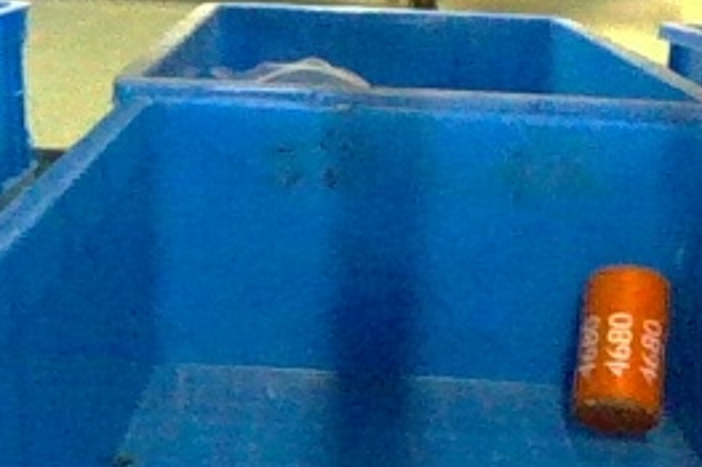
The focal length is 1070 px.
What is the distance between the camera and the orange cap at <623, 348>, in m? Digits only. 0.554
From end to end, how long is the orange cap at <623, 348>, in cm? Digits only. 9.2
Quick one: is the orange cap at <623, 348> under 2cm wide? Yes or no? no
